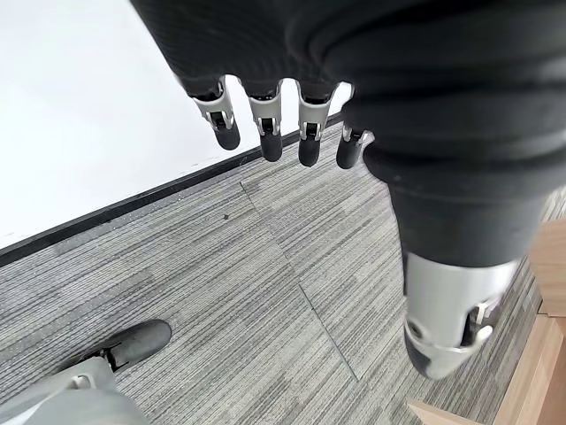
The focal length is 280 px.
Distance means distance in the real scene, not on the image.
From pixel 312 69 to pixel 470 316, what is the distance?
0.244 feet

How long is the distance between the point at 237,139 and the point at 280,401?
62.3cm

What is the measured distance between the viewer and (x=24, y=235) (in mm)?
463

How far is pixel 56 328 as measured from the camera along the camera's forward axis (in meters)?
0.47

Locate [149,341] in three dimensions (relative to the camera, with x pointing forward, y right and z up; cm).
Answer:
(51.5, -25.9, -20.7)

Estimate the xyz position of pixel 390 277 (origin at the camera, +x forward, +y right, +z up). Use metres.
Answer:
(0.865, 0.317, -0.151)

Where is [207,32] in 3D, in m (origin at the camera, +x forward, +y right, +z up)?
(0.066, -0.019, 0.047)

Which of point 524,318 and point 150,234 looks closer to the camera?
point 150,234

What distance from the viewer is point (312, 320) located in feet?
2.29

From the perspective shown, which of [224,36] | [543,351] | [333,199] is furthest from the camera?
[543,351]

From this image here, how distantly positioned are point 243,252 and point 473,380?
0.92 metres

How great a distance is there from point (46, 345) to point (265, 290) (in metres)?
0.40

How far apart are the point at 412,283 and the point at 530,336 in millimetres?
1533

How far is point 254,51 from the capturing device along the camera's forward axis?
2.74 inches

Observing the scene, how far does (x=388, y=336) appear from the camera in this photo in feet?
2.63

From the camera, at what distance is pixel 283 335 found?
0.65 metres

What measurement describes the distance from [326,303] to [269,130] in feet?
2.07

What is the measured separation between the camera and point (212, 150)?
563 mm

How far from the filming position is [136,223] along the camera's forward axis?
1.864 feet

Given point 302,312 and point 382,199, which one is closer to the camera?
point 302,312

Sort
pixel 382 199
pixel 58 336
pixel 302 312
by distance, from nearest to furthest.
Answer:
pixel 58 336 → pixel 302 312 → pixel 382 199

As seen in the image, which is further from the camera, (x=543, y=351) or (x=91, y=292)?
(x=543, y=351)

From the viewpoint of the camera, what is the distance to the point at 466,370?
0.94 m
